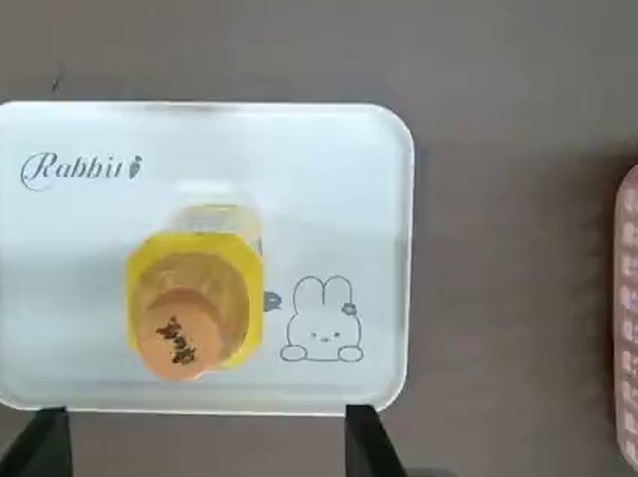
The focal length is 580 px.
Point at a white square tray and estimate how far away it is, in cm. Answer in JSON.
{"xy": [80, 182], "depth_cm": 41.3}
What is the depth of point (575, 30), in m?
0.40
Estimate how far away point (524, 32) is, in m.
0.40
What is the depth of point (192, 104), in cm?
40.7
